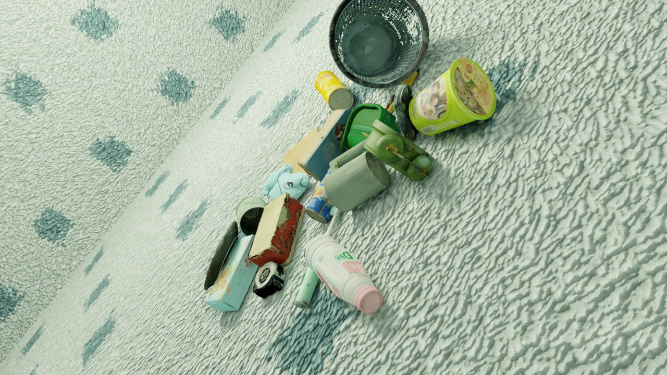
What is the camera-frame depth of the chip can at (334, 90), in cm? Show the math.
Edge pixels: (321, 71), (348, 109)
True size parallel to the image plane ≈ 13.1 cm
Size in pixels = √((348 - 321)² + (109 - 71)²) = 47 px
Focal length ≈ 480 px
Depth = focal length · true size / size in pixels = 480 · 13.1 / 47 = 133.8 cm
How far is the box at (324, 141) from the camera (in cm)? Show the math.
Edge pixels: (351, 110), (307, 172)
True size parallel to the image plane ≈ 17.5 cm
Size in pixels = √((351 - 307)² + (172 - 110)²) = 76 px
Depth = focal length · true size / size in pixels = 480 · 17.5 / 76 = 110.5 cm
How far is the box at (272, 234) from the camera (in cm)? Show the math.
Edge pixels: (286, 193), (262, 266)
True size parallel to the image plane ≈ 16.9 cm
Size in pixels = √((286 - 262)² + (266 - 193)²) = 77 px
Depth = focal length · true size / size in pixels = 480 · 16.9 / 77 = 105.4 cm
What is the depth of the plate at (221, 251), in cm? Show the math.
Edge pixels: (236, 222), (204, 289)
True size parallel to the image plane ≈ 17.9 cm
Size in pixels = √((236 - 204)² + (289 - 222)²) = 74 px
Depth = focal length · true size / size in pixels = 480 · 17.9 / 74 = 116.1 cm
